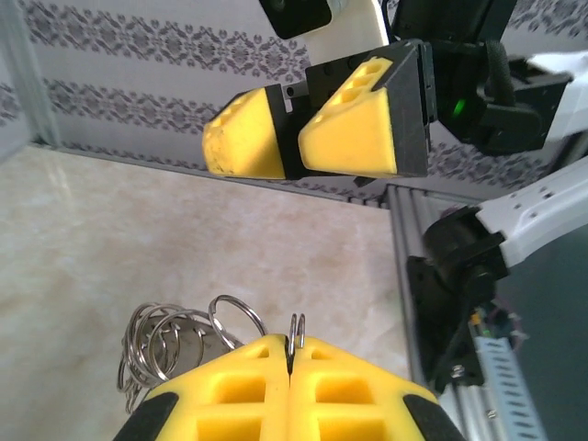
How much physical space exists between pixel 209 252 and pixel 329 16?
39.2 cm

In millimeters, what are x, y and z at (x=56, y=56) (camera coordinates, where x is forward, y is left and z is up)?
(669, 433, 313)

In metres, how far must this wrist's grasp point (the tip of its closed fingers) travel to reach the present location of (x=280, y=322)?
0.364

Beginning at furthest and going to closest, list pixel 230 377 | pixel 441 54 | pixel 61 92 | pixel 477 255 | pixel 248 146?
pixel 61 92
pixel 477 255
pixel 441 54
pixel 248 146
pixel 230 377

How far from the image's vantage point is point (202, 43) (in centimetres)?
61.9

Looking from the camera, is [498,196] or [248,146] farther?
[498,196]

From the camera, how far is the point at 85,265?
0.482 metres

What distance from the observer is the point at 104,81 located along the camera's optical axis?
0.687 m

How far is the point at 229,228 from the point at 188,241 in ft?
0.221

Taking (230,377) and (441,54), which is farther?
(441,54)

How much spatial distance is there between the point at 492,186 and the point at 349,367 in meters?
0.743

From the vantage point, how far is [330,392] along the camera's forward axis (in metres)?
0.073

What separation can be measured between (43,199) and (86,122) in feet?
0.792

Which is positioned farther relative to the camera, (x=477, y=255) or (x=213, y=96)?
(x=213, y=96)

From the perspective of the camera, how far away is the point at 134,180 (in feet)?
2.121

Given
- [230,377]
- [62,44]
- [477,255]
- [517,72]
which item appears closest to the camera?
[230,377]

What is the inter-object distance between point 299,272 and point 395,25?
0.345 m

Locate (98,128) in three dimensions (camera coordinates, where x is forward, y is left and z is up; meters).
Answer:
(0.753, 0.397, 0.200)

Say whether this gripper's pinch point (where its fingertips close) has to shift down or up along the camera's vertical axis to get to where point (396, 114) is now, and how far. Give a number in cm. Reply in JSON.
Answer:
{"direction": "up", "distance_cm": 7.8}

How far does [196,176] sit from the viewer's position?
2.229 feet

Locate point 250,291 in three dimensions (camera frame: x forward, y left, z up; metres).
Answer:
(0.480, 0.050, -0.090)

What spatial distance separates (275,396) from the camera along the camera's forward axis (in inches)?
2.51

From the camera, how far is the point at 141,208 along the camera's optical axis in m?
0.590

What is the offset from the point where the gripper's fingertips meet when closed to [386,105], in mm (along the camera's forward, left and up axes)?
(46, -37, 80)

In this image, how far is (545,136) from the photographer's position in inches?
10.67

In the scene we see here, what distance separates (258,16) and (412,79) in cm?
51.5

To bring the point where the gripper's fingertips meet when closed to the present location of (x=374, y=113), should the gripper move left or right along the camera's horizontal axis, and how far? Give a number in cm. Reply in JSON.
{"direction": "right", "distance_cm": 3.3}
